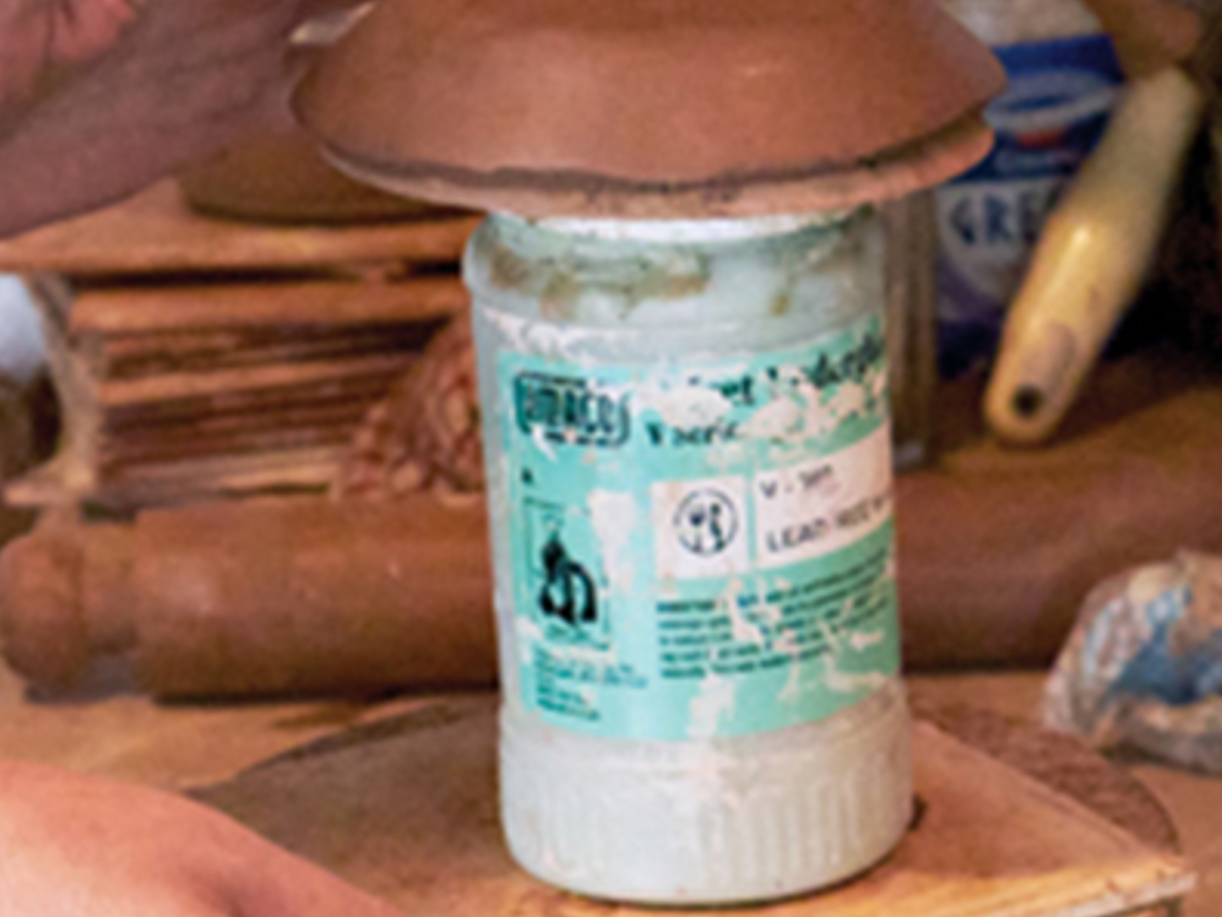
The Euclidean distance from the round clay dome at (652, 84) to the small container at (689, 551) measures 9.5 cm.
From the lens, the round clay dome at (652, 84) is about 73.2 cm away.
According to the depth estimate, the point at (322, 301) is 118.6 cm from the camera.
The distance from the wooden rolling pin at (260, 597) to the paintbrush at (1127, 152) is 32.3 cm.
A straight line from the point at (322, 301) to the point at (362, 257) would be 1.9 cm long.
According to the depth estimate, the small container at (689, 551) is 75.9 cm from the camera.
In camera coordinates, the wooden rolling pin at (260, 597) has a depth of 111.8 cm.
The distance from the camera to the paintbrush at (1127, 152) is 120.8 cm.
